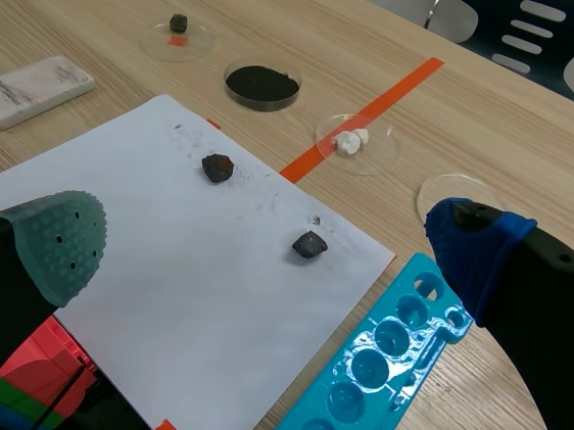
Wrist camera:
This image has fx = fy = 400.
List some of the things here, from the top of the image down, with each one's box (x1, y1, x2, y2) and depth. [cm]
dark rock: [170, 14, 188, 34]; 50.7 cm
petri dish with black powder: [139, 14, 218, 62]; 50.9 cm
petri dish with black powder: [224, 56, 302, 111]; 46.8 cm
clear glass dish: [224, 56, 302, 111]; 50.0 cm
white rock: [353, 129, 369, 146]; 42.3 cm
white rock: [333, 131, 362, 155]; 41.1 cm
dark rock: [202, 154, 234, 183]; 36.2 cm
dark rock: [292, 231, 328, 258]; 32.1 cm

